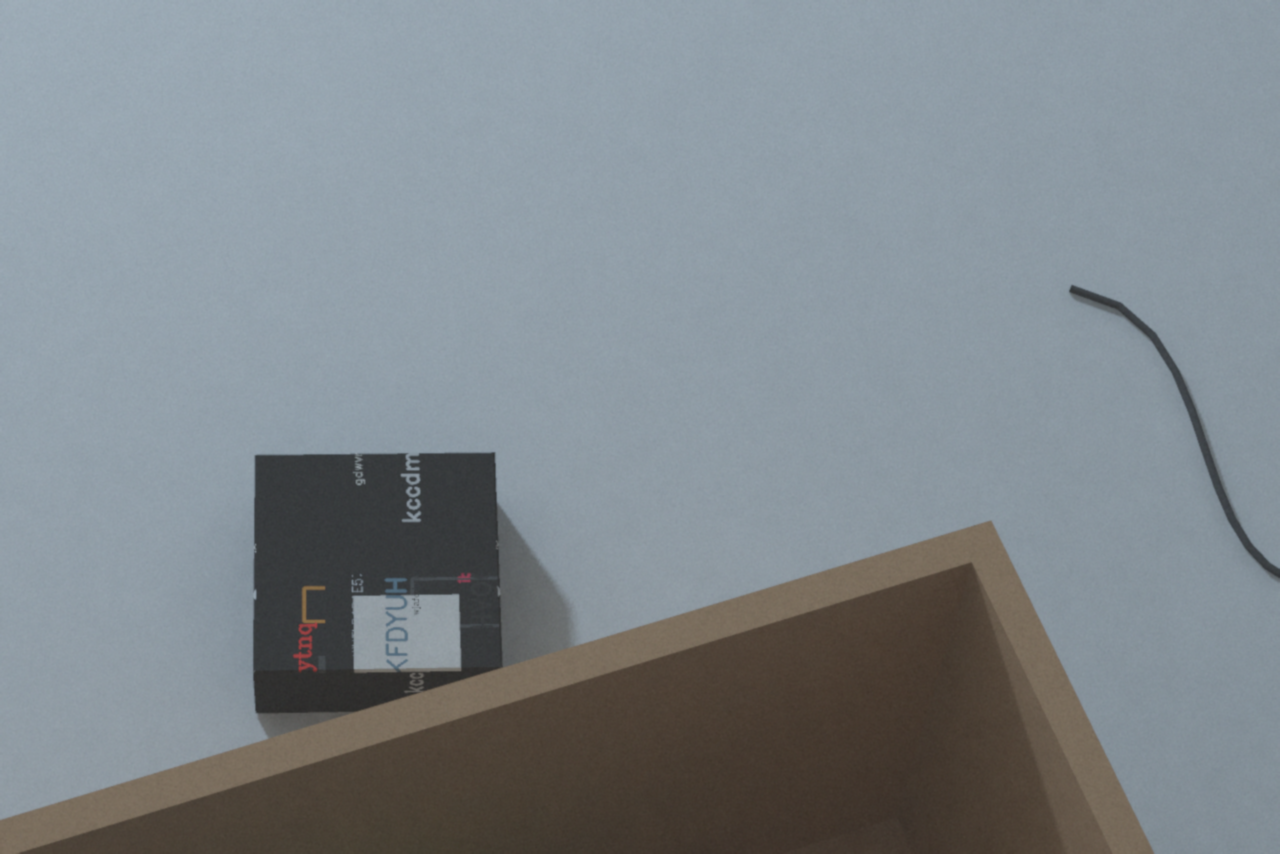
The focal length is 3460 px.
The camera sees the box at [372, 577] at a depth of 112.2 cm.
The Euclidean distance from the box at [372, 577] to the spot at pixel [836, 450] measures 17.5 cm.
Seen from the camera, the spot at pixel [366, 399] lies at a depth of 119.3 cm.
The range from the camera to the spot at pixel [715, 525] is 117.5 cm.
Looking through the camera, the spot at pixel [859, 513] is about 118.1 cm away.
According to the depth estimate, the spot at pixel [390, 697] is 112.1 cm from the camera.
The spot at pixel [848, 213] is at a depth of 124.8 cm.
